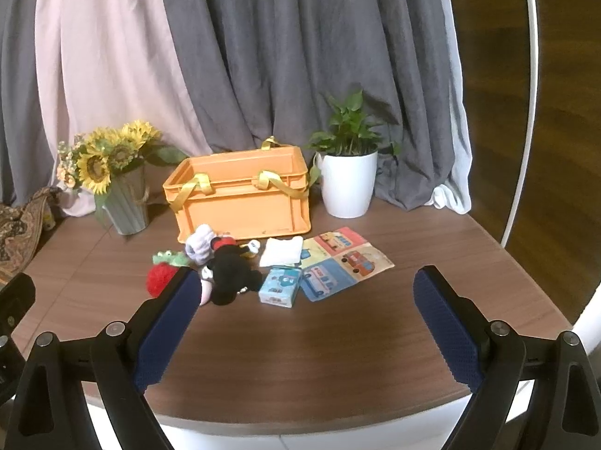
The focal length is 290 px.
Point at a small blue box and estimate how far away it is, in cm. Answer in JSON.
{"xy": [280, 285], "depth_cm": 42.4}
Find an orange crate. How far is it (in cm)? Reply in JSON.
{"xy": [242, 196], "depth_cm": 54.6}
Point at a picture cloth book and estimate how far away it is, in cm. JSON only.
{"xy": [342, 256], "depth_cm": 51.5}
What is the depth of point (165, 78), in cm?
64.2
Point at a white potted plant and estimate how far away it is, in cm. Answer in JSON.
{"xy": [349, 172], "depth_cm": 58.9}
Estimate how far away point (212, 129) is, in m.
0.759
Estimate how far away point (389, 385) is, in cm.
27.7
